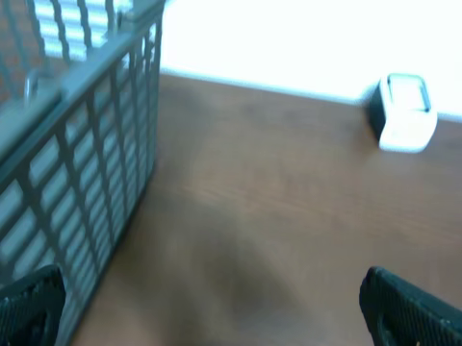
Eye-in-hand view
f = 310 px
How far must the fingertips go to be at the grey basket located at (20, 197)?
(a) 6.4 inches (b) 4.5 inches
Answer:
b
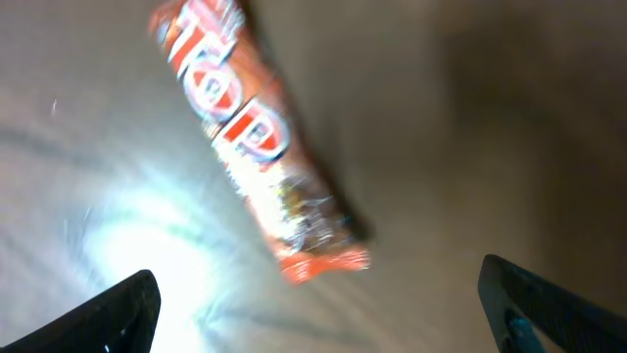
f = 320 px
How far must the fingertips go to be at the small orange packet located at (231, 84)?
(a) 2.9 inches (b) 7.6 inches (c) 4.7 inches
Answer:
c
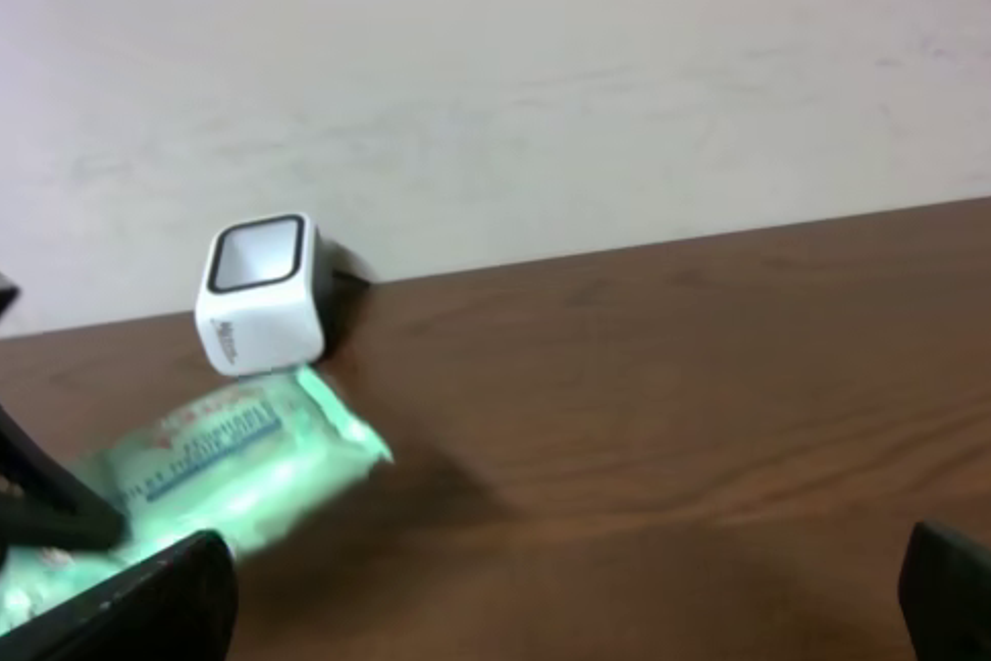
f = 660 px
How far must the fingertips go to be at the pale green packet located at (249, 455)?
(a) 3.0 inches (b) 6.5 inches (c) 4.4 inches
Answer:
b
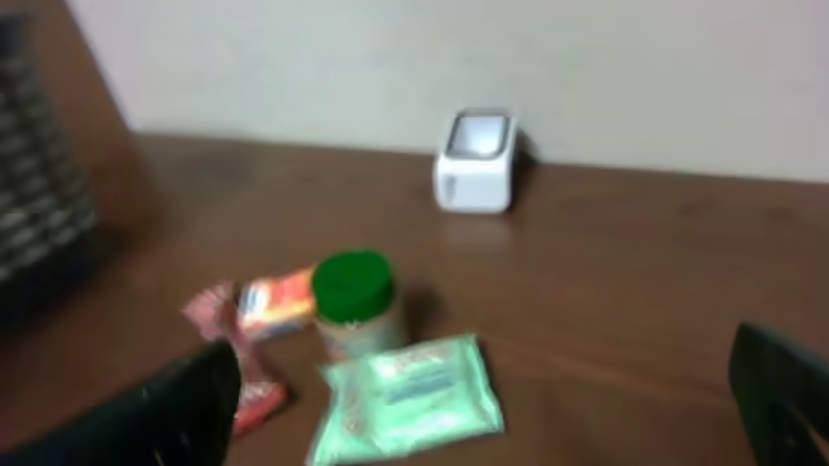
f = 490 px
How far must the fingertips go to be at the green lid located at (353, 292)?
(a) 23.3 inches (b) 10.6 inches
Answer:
b
